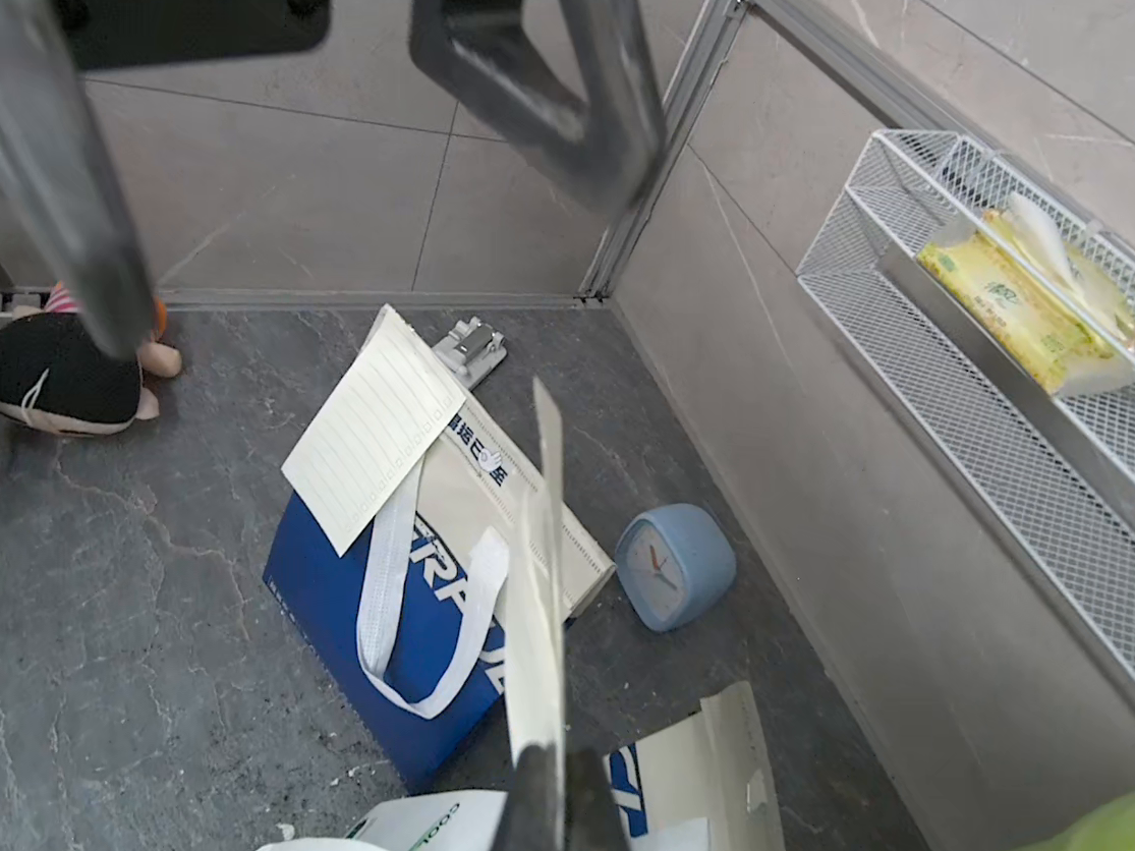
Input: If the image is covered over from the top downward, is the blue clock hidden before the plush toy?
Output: no
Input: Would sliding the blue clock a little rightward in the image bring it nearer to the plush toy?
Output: no
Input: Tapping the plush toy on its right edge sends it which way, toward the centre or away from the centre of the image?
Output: away from the centre
